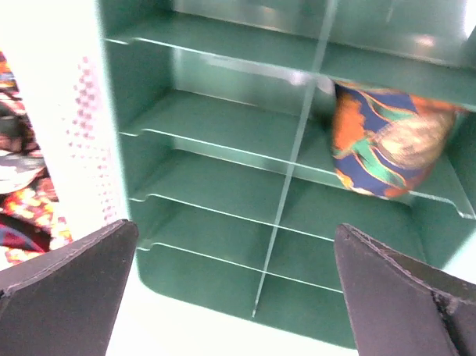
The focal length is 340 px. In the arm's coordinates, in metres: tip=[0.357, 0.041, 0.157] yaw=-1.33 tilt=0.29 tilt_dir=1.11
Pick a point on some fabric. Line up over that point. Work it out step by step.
Fabric: at (392, 125)
Where the gripper would land: (282, 93)
Gap right in the picture ≈ 0.069 m
Gap up in the picture ≈ 0.020 m, after correcting for the viewing angle (in raw pixels, the point is below the landing spot)
Picture right, in the arm's axes = (cos(yaw), sin(yaw)) = (cos(-1.33), sin(-1.33)) = (0.238, -0.971)
Picture up, in the arm's axes = (-sin(yaw), cos(yaw)) = (0.971, 0.238)
Move = gap right · picture right + gap up · picture up = 0.069 · (0.238, -0.971) + 0.020 · (0.971, 0.238) = (0.036, -0.062) m
Target = tip + move = (0.357, 0.041) + (0.036, -0.062) = (0.393, -0.021) m
Distance to move = √(0.036² + (-0.062)²) = 0.072 m
Lined up already (within 0.02 m)? 0.072 ≥ 0.02, so no
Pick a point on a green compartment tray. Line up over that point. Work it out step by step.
Green compartment tray: at (216, 199)
Where the gripper would land: (282, 93)
Gap right in the picture ≈ -0.041 m
Gap up in the picture ≈ -0.072 m
Picture right, in the arm's axes = (cos(yaw), sin(yaw)) = (cos(-1.33), sin(-1.33)) = (0.238, -0.971)
Picture up, in the arm's axes = (-sin(yaw), cos(yaw)) = (0.971, 0.238)
Move = gap right · picture right + gap up · picture up = -0.041 · (0.238, -0.971) + (-0.072) · (0.971, 0.238) = (-0.080, 0.023) m
Target = tip + move = (0.357, 0.041) + (-0.080, 0.023) = (0.277, 0.064) m
Distance to move = √((-0.080)² + 0.023²) = 0.083 m
Lined up already (within 0.02 m)? 0.083 ≥ 0.02, so no
